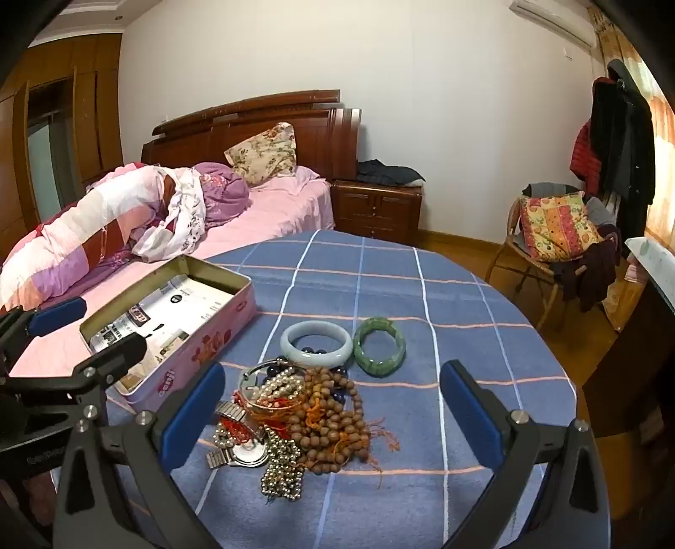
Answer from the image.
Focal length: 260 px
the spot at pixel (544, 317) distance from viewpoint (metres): 0.80
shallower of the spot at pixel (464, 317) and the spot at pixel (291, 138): spot at pixel (464, 317)
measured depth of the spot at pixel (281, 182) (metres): 1.34
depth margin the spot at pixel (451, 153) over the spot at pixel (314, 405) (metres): 1.28
